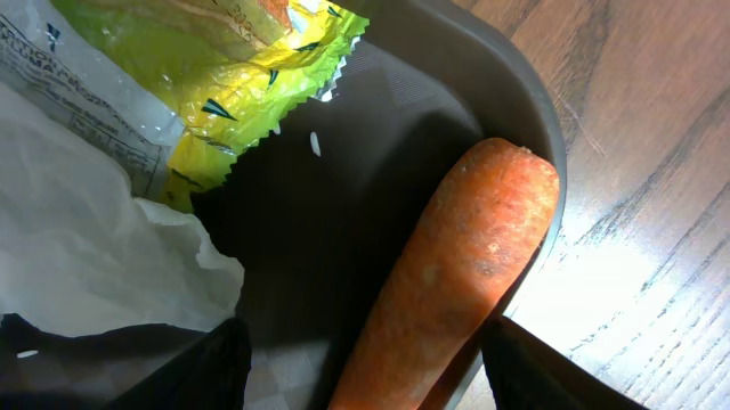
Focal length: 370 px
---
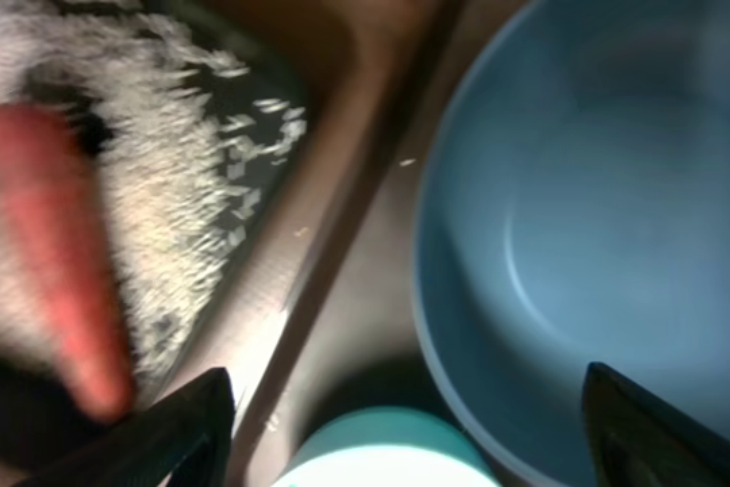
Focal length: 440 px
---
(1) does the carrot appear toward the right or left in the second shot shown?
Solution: Left
